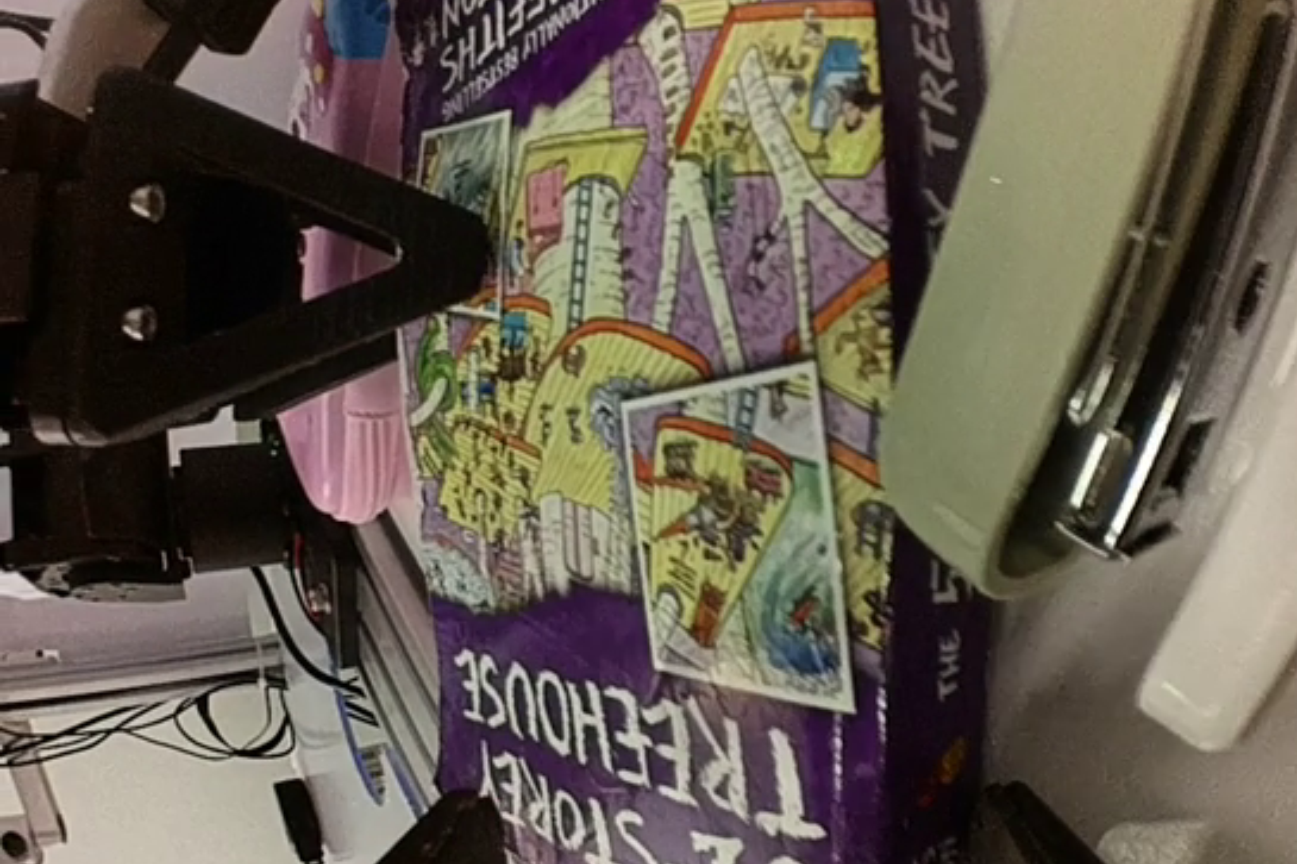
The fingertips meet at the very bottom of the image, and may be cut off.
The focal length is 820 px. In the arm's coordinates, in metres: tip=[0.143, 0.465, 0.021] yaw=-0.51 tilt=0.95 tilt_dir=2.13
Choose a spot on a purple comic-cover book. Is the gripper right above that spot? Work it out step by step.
Purple comic-cover book: at (696, 65)
Where the gripper would land: (776, 816)
Gap right in the image ≈ -0.012 m
Gap up in the image ≈ 0.094 m
Image right, in the arm's axes = (cos(yaw), sin(yaw)) = (cos(-0.51), sin(-0.51)) = (0.873, -0.488)
Image up, in the arm's axes = (-sin(yaw), cos(yaw)) = (0.488, 0.873)
Move = gap right · image right + gap up · image up = -0.012 · (0.873, -0.488) + 0.094 · (0.488, 0.873) = (0.035, 0.088) m
Target = tip + move = (0.143, 0.465) + (0.035, 0.088) = (0.178, 0.553) m
Distance to move = √(0.035² + 0.088²) = 0.095 m
Lined up (within 0.02 m)? 0.095 ≥ 0.02, so no
